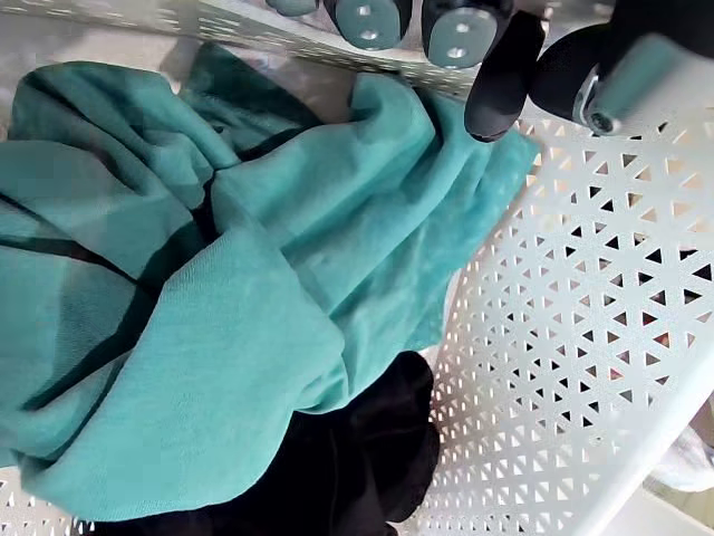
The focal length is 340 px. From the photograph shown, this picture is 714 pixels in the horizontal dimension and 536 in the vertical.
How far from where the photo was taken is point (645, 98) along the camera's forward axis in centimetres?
3.7

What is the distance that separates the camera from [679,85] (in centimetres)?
3.3

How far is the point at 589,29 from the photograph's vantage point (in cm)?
5.3

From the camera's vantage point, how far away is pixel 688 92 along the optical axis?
0.112ft
